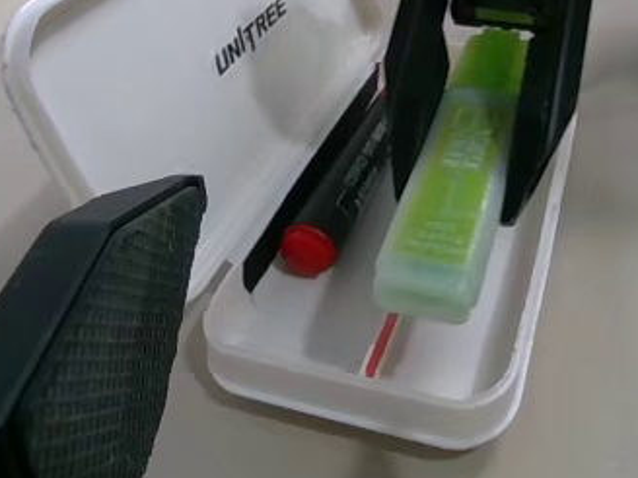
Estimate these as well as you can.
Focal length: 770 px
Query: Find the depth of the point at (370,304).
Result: around 22.1 cm
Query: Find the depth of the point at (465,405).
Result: around 17.9 cm
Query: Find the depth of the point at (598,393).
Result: around 19.8 cm
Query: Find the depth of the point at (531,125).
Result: around 19.1 cm
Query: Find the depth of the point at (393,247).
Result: around 19.1 cm
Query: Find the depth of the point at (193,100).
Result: around 20.8 cm
